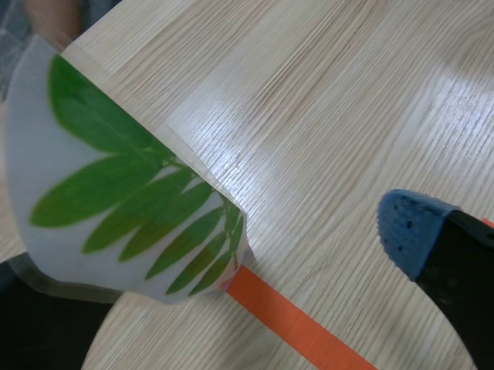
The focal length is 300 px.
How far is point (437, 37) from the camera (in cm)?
25.6
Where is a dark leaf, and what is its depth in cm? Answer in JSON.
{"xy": [206, 256], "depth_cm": 13.9}
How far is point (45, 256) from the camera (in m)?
0.068
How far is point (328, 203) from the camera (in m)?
0.212
